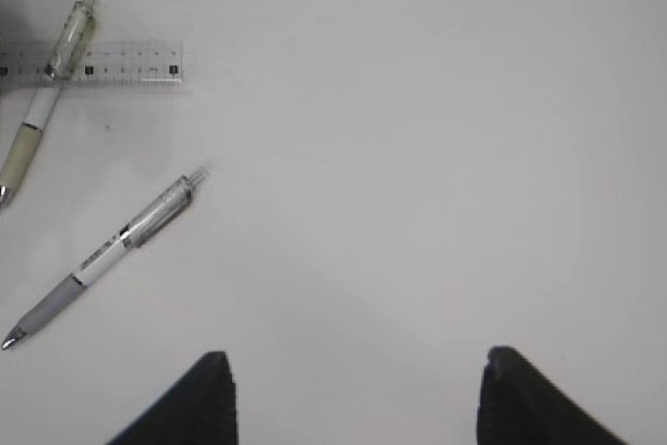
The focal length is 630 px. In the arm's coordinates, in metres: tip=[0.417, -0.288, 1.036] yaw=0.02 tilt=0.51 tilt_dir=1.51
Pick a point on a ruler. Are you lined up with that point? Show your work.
Ruler: pixel (114, 61)
Going straight down, the gripper lands at: (328, 313)
Gap right in the image ≈ -0.132 m
Gap up in the image ≈ 0.158 m
Image right, in the arm's axes = (cos(yaw), sin(yaw)) = (cos(0.02), sin(0.02)) = (1.000, 0.020)
Image up, in the arm's axes = (-sin(yaw), cos(yaw)) = (-0.020, 1.000)
Move = gap right × image right + gap up × image up = -0.132 × (1.000, 0.020) + 0.158 × (-0.020, 1.000) = (-0.135, 0.155) m
Target = tip + move = (0.417, -0.288) + (-0.135, 0.155) = (0.282, -0.133) m
Length of the move = √((-0.135)² + 0.155²) = 0.206 m
Lined up (within 0.02 m)? 0.206 ≥ 0.02, so no
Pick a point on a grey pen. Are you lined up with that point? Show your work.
Grey pen: pixel (99, 261)
Going straight down, the gripper lands at: (328, 313)
Gap right in the image ≈ -0.131 m
Gap up in the image ≈ 0.032 m
Image right, in the arm's axes = (cos(yaw), sin(yaw)) = (cos(0.02), sin(0.02)) = (1.000, 0.020)
Image up, in the arm's axes = (-sin(yaw), cos(yaw)) = (-0.020, 1.000)
Move = gap right × image right + gap up × image up = -0.131 × (1.000, 0.020) + 0.032 × (-0.020, 1.000) = (-0.132, 0.029) m
Target = tip + move = (0.417, -0.288) + (-0.132, 0.029) = (0.285, -0.259) m
Length of the move = √((-0.132)² + 0.029²) = 0.135 m
Lined up (within 0.02 m)? 0.135 ≥ 0.02, so no
